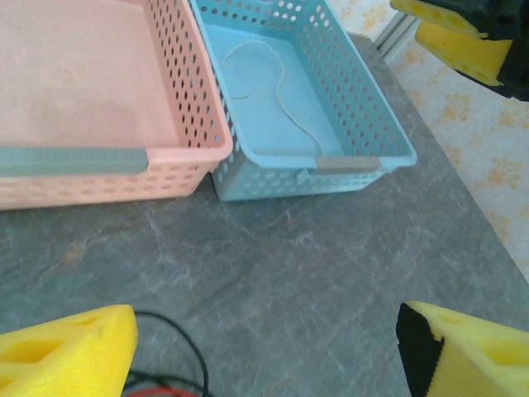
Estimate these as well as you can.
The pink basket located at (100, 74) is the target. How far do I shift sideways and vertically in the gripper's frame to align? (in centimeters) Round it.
left by 16 cm and up by 4 cm
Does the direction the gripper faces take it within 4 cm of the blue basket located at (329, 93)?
no
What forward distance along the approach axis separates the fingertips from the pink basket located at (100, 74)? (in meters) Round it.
0.27 m
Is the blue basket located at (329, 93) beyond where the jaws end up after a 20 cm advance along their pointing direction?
yes
